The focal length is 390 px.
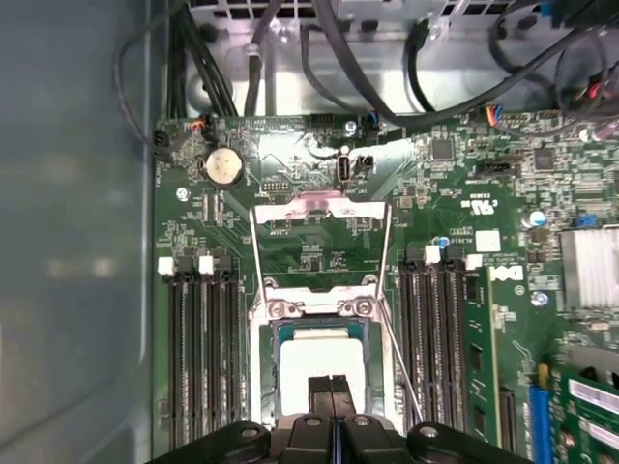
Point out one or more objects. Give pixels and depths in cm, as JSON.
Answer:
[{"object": "motherboard", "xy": [194, 222], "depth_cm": 21.2}, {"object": "cpu", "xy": [321, 353], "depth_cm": 19.8}]

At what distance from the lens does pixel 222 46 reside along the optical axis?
0.239 metres

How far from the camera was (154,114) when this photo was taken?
21.8 cm

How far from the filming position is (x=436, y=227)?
213mm

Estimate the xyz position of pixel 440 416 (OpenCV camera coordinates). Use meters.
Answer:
(0.070, 0.095, 0.201)

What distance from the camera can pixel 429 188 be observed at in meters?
0.214

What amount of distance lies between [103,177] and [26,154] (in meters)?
0.047

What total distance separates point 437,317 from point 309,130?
125mm

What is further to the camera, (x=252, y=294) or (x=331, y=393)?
(x=252, y=294)

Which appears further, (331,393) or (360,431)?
(331,393)

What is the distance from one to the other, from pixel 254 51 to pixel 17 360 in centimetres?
19.9

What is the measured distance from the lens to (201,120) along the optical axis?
198 millimetres

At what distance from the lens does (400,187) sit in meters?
0.215

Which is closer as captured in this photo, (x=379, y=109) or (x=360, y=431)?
(x=360, y=431)

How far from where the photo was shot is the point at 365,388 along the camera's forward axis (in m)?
0.197

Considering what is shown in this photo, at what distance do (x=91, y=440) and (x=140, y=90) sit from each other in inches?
6.60

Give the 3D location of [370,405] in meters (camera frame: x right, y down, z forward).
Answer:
(0.033, 0.089, 0.201)

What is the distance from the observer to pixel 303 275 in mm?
210
